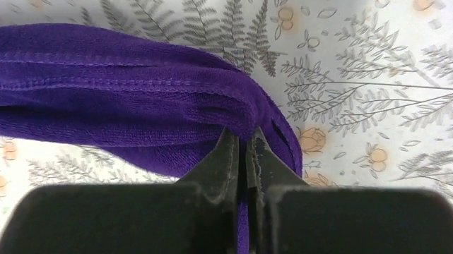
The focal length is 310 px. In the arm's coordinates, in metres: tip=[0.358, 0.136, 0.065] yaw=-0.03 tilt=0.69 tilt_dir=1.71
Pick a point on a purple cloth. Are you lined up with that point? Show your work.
Purple cloth: pixel (114, 68)
Going straight down, the gripper lands at: (256, 103)
Error right in the picture ≈ -0.061 m
Error up in the picture ≈ 0.029 m
Picture right, in the arm's axes = (cos(yaw), sin(yaw)) = (cos(-0.03), sin(-0.03)) = (1.000, -0.030)
Picture up, in the arm's axes = (-sin(yaw), cos(yaw)) = (0.030, 1.000)
Move = error right × picture right + error up × picture up = -0.061 × (1.000, -0.030) + 0.029 × (0.030, 1.000) = (-0.060, 0.031) m
New position = tip + move = (0.358, 0.136) + (-0.060, 0.031) = (0.298, 0.167) m
Distance to move = √((-0.060)² + 0.031²) = 0.068 m
Lined up (within 0.02 m)? 0.068 ≥ 0.02, so no
